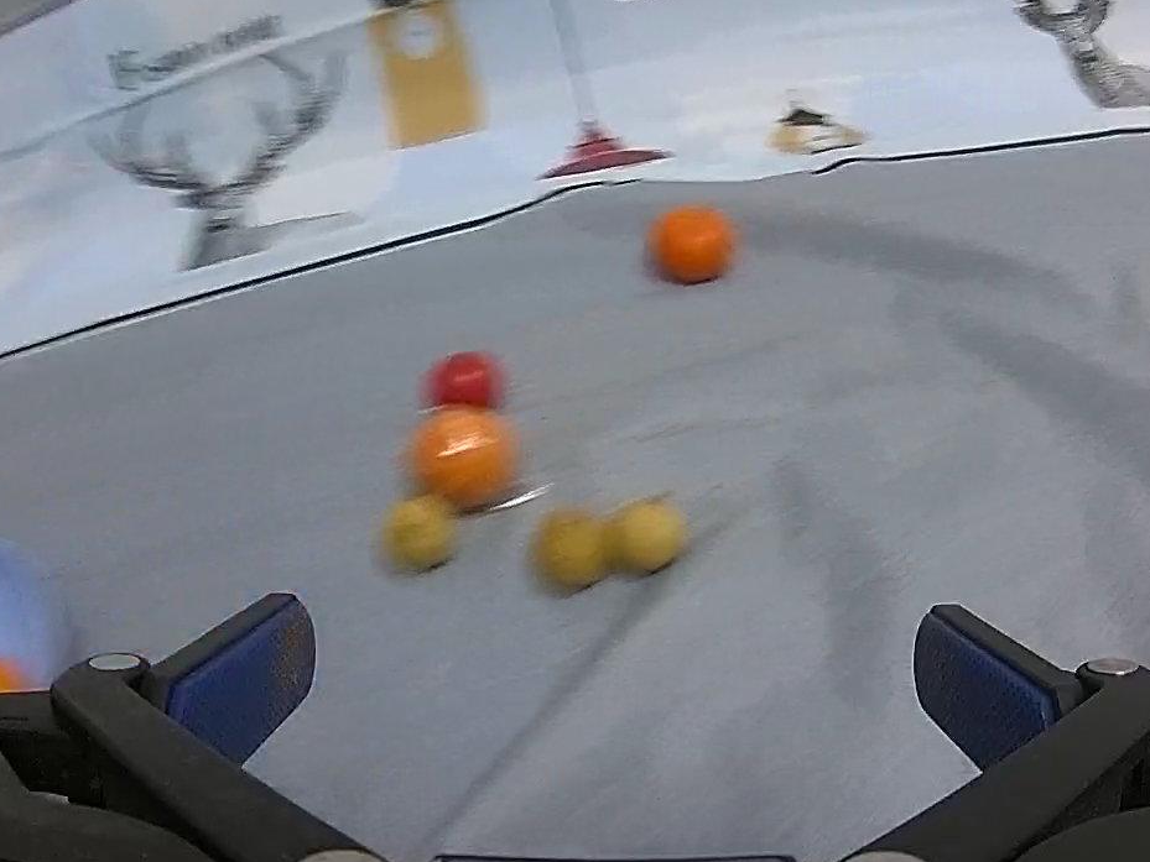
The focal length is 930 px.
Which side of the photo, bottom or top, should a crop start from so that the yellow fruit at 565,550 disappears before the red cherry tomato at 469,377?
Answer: bottom
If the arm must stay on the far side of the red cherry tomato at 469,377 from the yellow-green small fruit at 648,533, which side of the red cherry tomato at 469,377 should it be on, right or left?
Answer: left
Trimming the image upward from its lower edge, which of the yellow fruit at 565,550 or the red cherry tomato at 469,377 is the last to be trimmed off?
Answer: the red cherry tomato
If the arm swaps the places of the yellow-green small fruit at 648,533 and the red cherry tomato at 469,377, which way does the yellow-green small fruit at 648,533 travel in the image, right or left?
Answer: left
